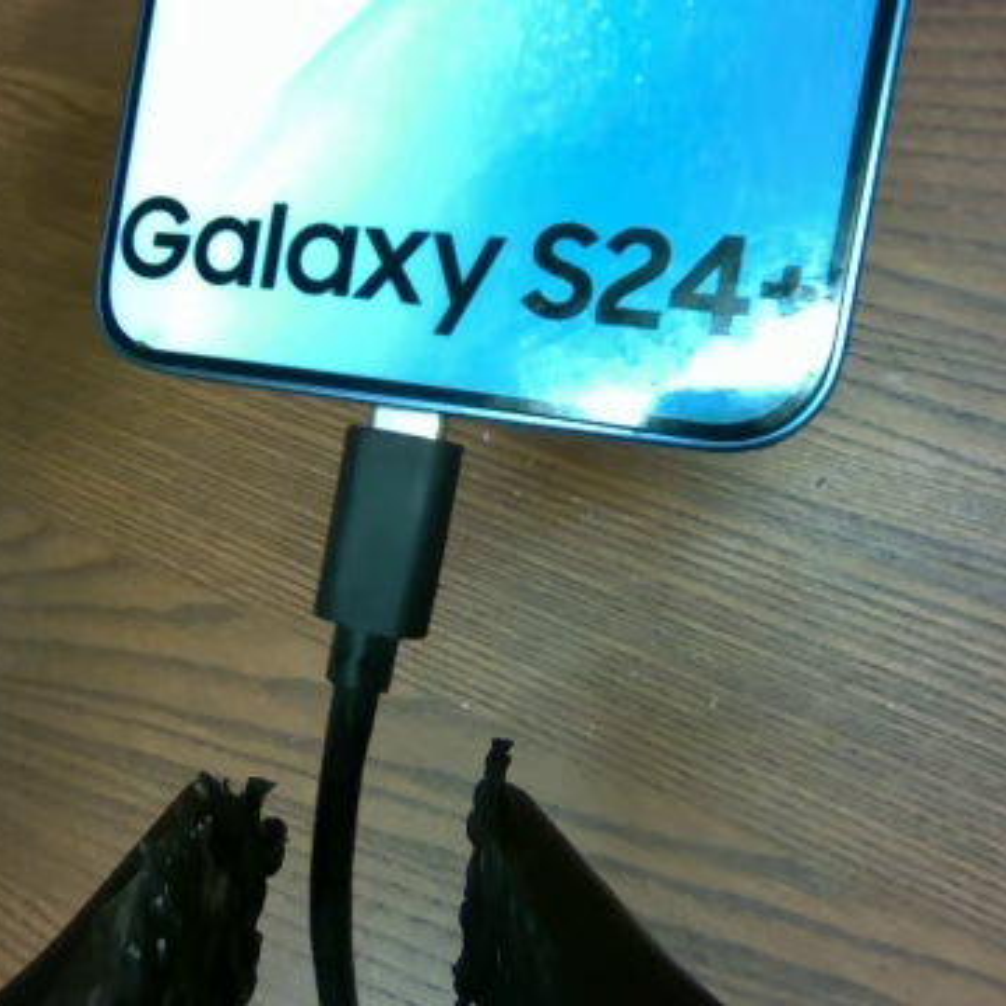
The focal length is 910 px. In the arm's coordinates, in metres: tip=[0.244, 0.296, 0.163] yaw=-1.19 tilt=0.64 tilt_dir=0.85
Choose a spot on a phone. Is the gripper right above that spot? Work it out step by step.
Phone: pixel (484, 208)
Where the gripper would land: (572, 699)
Offset right in the image ≈ 0.015 m, after correcting for the viewing angle (in raw pixels, the point is left of the landing spot)
Offset up in the image ≈ 0.062 m
Image right, in the arm's axes = (cos(yaw), sin(yaw)) = (cos(-1.19), sin(-1.19)) = (0.372, -0.928)
Image up, in the arm's axes = (-sin(yaw), cos(yaw)) = (0.928, 0.372)
Move = offset right · image right + offset up · image up = 0.015 · (0.372, -0.928) + 0.062 · (0.928, 0.372) = (0.063, 0.009) m
New position = tip + move = (0.244, 0.296) + (0.063, 0.009) = (0.307, 0.305) m
Length of the move = √(0.063² + 0.009²) = 0.064 m
Lined up (within 0.02 m)? 0.064 ≥ 0.02, so no
